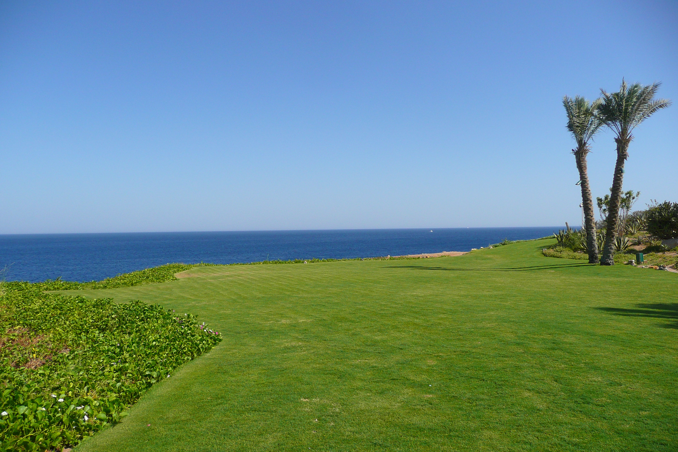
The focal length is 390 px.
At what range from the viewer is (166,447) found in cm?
495

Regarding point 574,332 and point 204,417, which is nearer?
point 204,417

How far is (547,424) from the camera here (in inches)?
204

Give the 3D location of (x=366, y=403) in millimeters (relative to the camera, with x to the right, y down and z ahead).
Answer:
(414, 2717, 5984)

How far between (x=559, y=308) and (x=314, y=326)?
7.54m

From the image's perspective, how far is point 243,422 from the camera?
18.1 feet

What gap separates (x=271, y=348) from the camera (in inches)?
352

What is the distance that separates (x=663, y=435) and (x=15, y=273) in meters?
74.5

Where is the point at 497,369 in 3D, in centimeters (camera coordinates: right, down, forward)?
(288, 261, 713)

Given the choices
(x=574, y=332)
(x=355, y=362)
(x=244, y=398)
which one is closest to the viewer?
(x=244, y=398)

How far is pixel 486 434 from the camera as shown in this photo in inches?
196

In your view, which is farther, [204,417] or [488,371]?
[488,371]

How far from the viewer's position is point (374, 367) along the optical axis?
7.50m

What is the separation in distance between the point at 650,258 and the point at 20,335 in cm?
3207

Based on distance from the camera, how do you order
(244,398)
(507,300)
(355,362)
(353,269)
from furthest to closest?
(353,269), (507,300), (355,362), (244,398)

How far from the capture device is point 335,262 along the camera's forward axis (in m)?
32.7

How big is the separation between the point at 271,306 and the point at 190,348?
509cm

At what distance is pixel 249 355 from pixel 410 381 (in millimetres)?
3621

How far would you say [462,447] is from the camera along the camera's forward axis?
4715 millimetres

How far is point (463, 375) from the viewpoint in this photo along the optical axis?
6902mm

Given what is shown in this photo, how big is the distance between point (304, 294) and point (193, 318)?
17.3ft

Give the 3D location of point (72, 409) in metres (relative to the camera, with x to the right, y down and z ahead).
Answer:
(-3.65, 2.51, 5.37)

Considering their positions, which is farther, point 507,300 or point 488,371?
point 507,300
